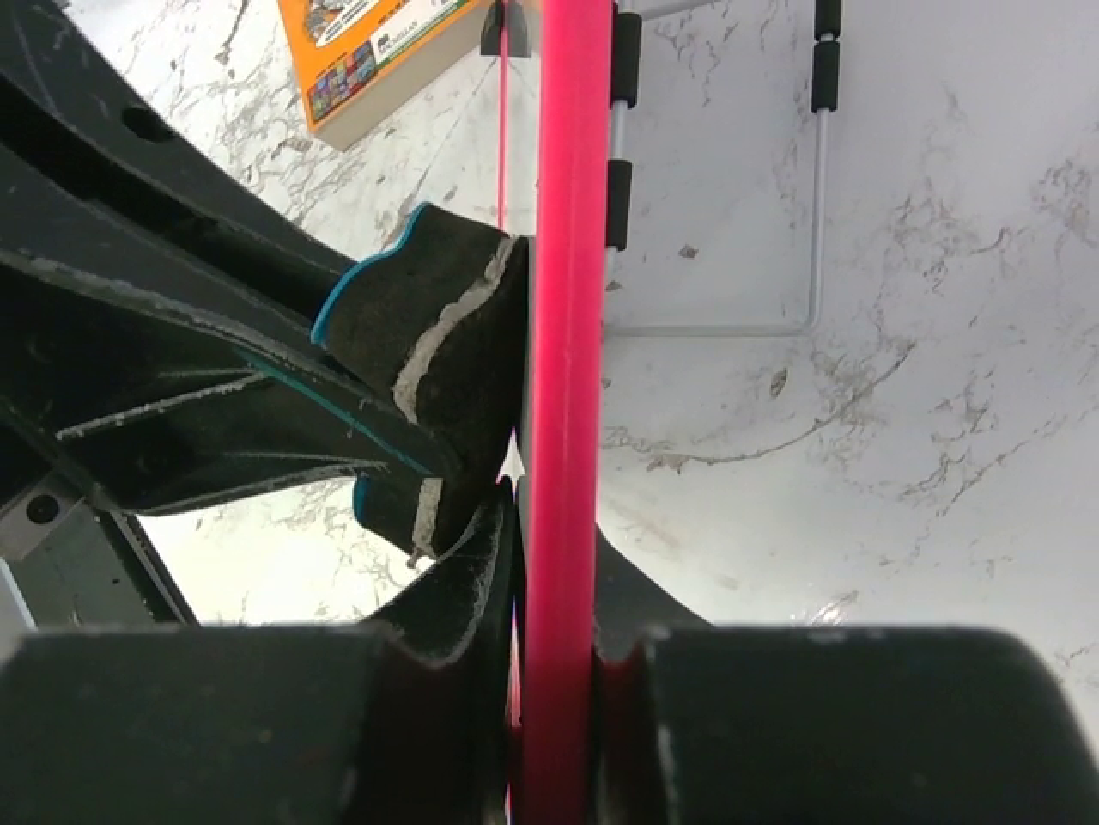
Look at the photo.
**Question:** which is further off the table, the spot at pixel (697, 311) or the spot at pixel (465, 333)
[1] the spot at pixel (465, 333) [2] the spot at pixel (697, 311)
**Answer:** [1]

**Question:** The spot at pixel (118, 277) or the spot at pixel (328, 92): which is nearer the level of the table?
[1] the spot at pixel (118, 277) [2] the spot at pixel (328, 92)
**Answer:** [2]

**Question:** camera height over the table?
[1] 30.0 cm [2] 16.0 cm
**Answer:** [1]

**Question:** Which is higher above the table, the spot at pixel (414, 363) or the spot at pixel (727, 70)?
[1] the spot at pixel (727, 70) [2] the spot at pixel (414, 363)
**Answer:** [2]

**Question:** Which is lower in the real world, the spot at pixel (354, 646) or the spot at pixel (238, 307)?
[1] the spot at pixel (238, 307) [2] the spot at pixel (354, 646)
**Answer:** [1]

